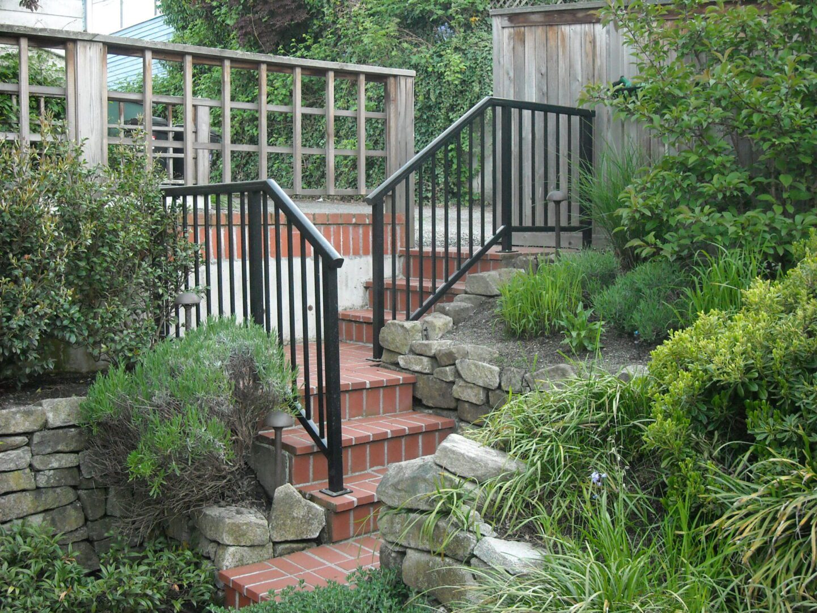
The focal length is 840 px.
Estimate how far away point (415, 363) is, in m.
4.621
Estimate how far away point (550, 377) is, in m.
3.943
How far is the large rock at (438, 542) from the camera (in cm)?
284.2
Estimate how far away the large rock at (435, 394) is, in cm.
455.9
